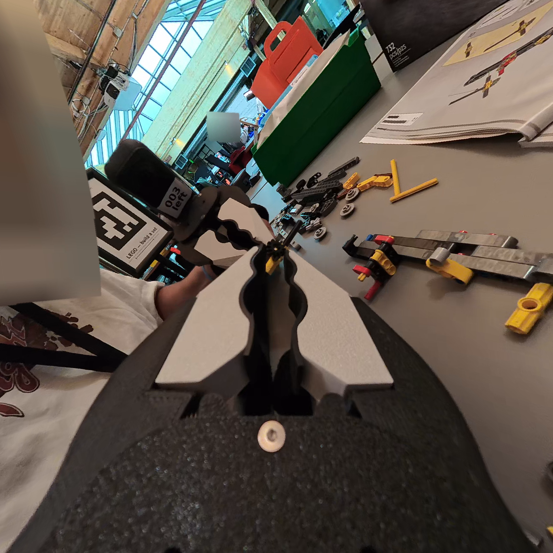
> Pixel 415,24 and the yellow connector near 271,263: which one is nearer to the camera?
yellow connector near 271,263
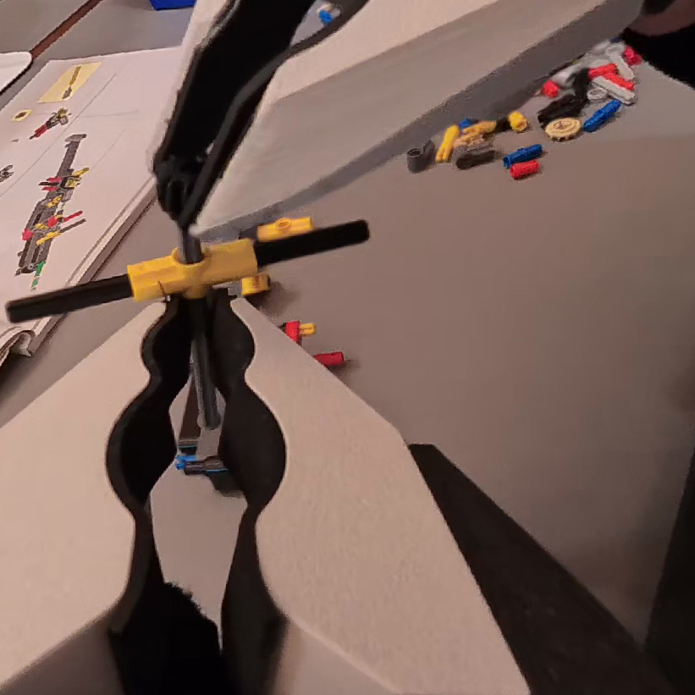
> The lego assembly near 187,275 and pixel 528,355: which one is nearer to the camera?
lego assembly near 187,275
